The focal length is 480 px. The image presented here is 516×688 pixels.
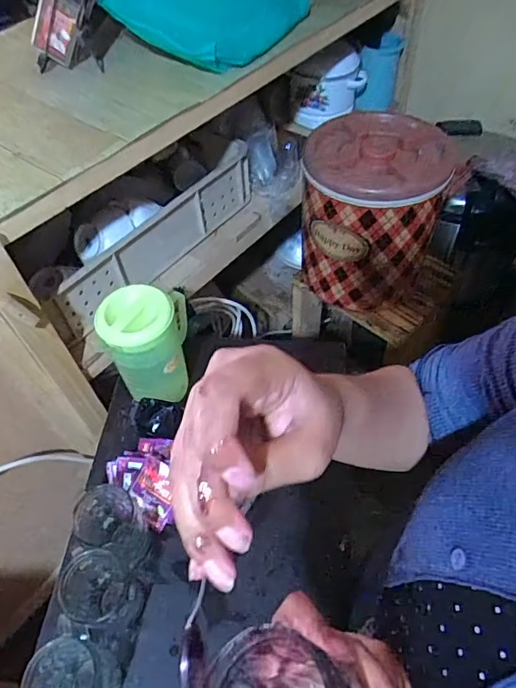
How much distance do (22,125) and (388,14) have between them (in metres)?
0.91

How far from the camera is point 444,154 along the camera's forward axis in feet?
2.90

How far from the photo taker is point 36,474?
0.97 meters

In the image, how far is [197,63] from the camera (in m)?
0.88

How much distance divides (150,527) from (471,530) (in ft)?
1.69

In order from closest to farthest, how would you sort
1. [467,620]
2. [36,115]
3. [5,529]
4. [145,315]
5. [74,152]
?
[467,620] < [145,315] < [74,152] < [36,115] < [5,529]

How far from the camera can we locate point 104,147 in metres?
0.75

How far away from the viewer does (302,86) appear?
1.24 meters

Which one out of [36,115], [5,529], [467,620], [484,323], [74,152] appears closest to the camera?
[467,620]

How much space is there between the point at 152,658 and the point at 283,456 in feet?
1.83

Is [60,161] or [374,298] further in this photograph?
[374,298]

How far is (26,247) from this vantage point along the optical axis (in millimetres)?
876

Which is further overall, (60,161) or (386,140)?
(386,140)

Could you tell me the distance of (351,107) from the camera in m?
1.35

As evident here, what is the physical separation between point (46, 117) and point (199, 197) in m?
0.32

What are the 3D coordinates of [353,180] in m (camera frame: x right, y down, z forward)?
(0.169, -0.292, 0.861)

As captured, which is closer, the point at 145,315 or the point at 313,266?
the point at 145,315

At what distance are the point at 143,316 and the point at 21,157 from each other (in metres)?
0.34

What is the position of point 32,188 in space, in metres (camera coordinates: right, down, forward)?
(-0.331, -0.228, 0.710)

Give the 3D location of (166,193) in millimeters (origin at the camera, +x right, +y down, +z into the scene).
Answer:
(-220, -362, 1163)

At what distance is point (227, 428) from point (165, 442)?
60.6 cm

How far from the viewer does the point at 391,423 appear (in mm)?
370

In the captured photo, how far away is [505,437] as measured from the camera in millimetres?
294
